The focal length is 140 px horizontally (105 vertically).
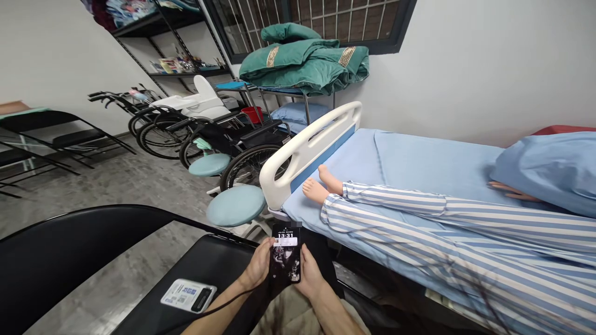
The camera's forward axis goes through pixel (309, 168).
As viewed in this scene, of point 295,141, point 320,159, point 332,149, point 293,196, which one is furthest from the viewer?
point 332,149

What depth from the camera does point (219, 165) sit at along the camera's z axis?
99.1 centimetres

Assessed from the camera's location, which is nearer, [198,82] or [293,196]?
[293,196]

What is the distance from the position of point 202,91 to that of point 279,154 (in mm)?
1336

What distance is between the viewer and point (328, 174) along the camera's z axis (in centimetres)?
52.5

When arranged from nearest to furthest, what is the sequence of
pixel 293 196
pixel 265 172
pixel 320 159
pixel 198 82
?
pixel 265 172 < pixel 293 196 < pixel 320 159 < pixel 198 82

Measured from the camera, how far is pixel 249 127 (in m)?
1.387

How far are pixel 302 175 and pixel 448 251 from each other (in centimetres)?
50.0

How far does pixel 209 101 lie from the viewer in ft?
3.730

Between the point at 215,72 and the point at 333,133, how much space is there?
206.5 cm

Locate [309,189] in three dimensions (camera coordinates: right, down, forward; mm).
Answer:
(1, 90, 469)

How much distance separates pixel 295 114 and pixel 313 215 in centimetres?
123.9

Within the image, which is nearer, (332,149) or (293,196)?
(293,196)

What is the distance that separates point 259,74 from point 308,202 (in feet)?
4.259

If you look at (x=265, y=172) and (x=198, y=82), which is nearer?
(x=265, y=172)

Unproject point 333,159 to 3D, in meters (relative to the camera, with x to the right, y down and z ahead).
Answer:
(0.125, -0.060, 0.761)

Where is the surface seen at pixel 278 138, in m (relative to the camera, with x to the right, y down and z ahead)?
(-0.270, -0.345, 1.291)

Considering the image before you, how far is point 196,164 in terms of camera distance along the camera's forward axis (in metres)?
1.022

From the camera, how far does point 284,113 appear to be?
4.752 feet

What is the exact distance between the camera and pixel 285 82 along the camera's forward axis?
39.55 inches

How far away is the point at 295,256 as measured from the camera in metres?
0.369

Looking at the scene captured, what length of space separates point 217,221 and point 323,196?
1.682ft

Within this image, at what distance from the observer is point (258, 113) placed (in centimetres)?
161.4
